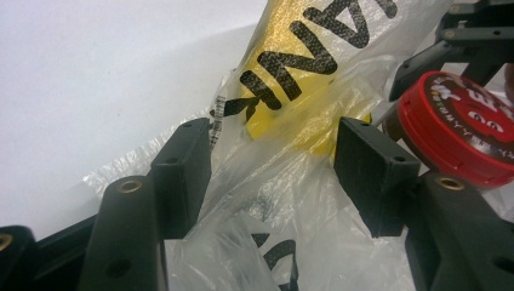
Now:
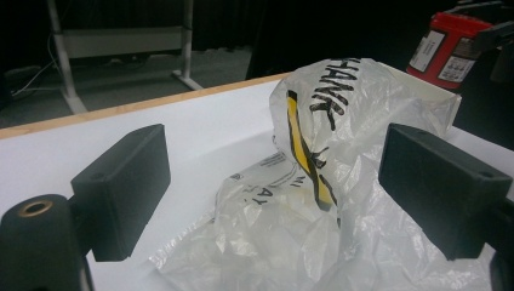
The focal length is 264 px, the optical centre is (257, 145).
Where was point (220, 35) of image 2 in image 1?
out of view
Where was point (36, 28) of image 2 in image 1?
out of view
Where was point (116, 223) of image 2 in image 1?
on the gripper
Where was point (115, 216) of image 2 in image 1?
on the gripper
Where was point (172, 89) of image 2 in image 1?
out of view
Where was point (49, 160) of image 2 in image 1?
out of view
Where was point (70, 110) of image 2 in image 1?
out of view
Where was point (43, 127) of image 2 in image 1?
out of view
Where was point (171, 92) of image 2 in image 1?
out of view
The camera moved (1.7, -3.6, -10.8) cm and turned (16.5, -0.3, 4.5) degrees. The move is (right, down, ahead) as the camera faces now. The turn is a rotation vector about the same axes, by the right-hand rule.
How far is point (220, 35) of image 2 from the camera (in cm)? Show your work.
In image 1: out of view, so can't triangulate
Depth ≈ 259.6 cm
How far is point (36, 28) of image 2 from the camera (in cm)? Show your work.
In image 1: out of view, so can't triangulate
Depth ≈ 156.1 cm
